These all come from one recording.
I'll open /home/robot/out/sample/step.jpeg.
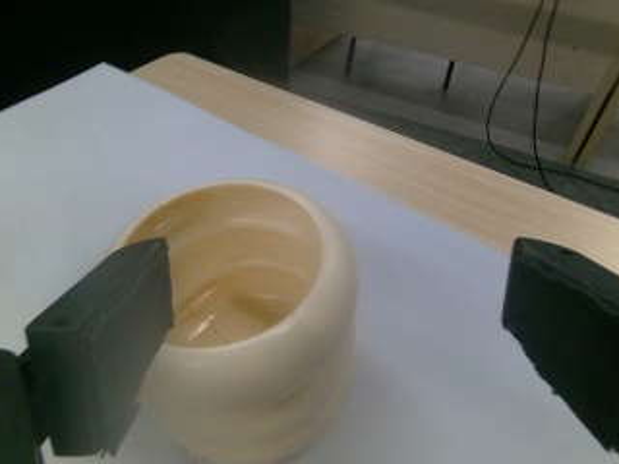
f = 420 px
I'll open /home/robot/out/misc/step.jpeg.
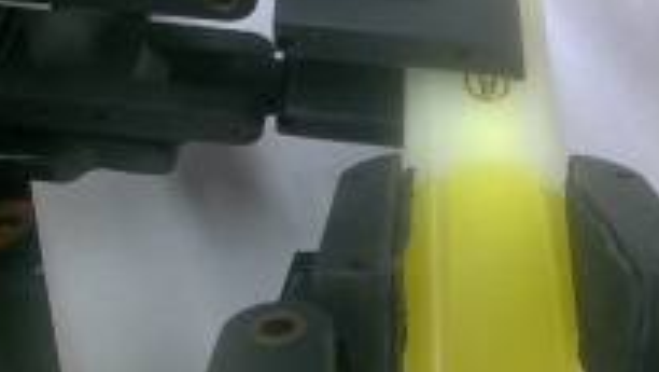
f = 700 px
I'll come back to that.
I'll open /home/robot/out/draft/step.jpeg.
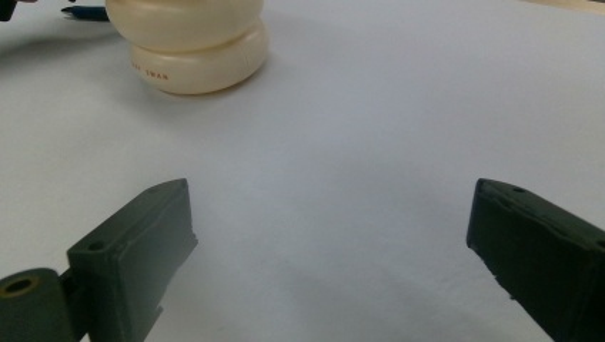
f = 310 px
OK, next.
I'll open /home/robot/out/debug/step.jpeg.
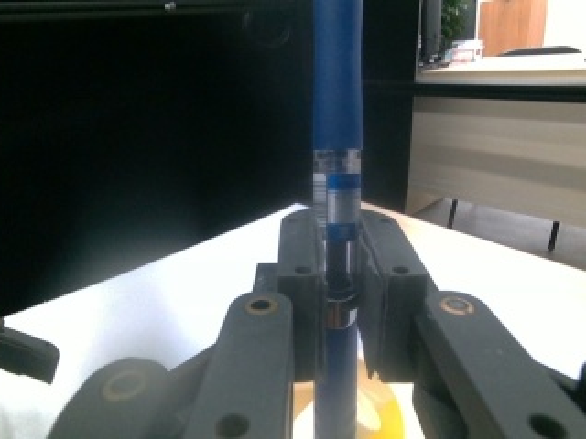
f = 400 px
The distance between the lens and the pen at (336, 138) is 0.080 metres.
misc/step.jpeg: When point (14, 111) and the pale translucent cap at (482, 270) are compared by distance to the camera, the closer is the pale translucent cap at (482, 270).
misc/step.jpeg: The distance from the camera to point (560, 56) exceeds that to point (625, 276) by 0.096 metres.
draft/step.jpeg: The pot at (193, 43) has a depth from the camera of 0.188 metres.
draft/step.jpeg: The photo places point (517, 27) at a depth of 0.268 metres.
